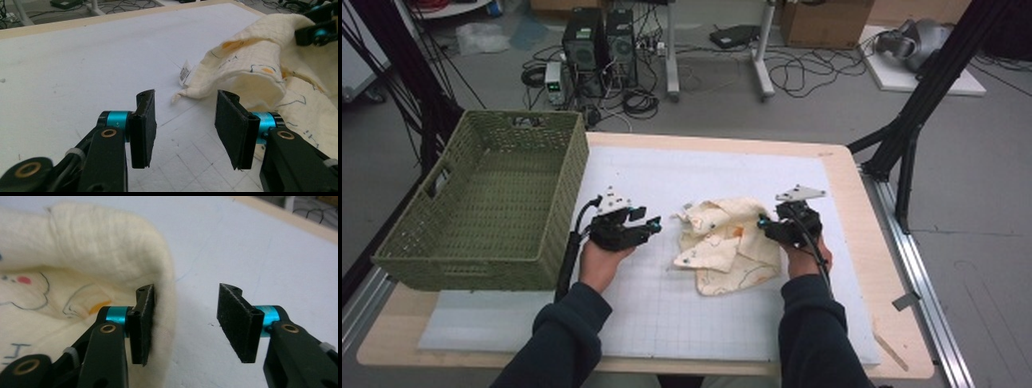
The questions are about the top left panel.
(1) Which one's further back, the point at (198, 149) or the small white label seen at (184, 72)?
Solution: The small white label seen at (184, 72), it's more distant.
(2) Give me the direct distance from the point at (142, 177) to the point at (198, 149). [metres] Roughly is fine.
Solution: About 0.06 m apart.
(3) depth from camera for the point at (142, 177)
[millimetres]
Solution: Close to 136 mm.
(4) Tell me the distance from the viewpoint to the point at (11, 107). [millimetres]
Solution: Around 164 mm.
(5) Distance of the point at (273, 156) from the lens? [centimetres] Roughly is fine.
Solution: Around 6 cm.
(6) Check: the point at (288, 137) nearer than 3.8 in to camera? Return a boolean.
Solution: true
